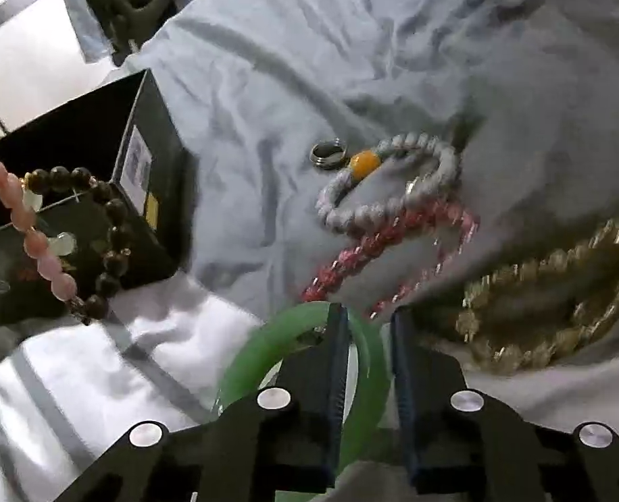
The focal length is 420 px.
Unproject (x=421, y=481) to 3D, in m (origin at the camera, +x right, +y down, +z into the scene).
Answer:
(0.018, 0.042, 0.065)

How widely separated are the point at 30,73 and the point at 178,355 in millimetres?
2072

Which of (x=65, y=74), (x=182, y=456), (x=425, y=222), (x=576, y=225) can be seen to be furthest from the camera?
(x=65, y=74)

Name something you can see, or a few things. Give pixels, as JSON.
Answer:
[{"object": "green jade bangle", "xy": [299, 324]}, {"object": "gold bead bracelet", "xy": [555, 304]}, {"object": "dark brown bead bracelet", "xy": [113, 216]}]

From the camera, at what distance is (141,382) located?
0.520 ft

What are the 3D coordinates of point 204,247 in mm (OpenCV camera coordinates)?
(-54, -1, 209)

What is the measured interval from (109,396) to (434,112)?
7.77 inches

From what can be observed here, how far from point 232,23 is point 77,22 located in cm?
120.2

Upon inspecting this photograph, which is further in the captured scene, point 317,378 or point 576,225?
point 576,225

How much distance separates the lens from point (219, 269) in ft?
0.64

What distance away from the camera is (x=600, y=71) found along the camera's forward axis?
0.17m

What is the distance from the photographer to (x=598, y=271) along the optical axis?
4.58 inches

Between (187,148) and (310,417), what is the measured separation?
0.23 metres

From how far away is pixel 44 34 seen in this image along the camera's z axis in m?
1.53

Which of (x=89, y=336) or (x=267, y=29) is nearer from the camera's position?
(x=89, y=336)

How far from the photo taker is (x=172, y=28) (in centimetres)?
37.2

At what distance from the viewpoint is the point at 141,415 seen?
14.5 centimetres

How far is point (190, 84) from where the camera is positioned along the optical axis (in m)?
0.31
